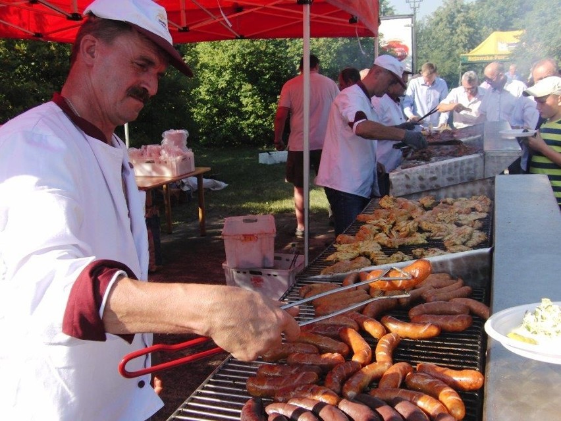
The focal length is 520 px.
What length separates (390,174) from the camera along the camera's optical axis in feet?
17.1

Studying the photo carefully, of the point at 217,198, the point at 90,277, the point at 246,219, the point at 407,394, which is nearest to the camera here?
the point at 90,277

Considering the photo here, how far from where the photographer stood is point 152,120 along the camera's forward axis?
15484mm

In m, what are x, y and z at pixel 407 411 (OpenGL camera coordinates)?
(0.42, -0.67, -1.74)

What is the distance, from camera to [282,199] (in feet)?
36.8

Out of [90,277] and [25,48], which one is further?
[25,48]

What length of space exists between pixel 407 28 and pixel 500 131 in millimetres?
10069

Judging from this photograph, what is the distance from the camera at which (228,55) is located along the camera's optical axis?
19.9 meters

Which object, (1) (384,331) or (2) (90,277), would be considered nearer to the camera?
(2) (90,277)

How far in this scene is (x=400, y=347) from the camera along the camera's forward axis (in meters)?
2.35

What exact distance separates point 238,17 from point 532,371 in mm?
8210

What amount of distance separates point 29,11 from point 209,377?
295 inches

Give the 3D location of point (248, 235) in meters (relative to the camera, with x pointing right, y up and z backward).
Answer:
(-0.31, -0.25, -5.11)

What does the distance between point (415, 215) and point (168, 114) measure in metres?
12.5

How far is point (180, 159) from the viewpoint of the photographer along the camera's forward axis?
7.68m

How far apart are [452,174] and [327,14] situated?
4.45m

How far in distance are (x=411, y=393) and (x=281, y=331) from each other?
2.44 feet

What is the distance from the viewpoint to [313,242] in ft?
27.0

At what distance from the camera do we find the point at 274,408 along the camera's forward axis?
1.82 m

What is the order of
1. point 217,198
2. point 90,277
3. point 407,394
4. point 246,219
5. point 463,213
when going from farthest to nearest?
point 217,198, point 246,219, point 463,213, point 407,394, point 90,277

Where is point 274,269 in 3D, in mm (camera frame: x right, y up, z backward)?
(-62, -586, -5148)

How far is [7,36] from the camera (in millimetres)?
8156

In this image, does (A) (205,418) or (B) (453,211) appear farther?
(B) (453,211)
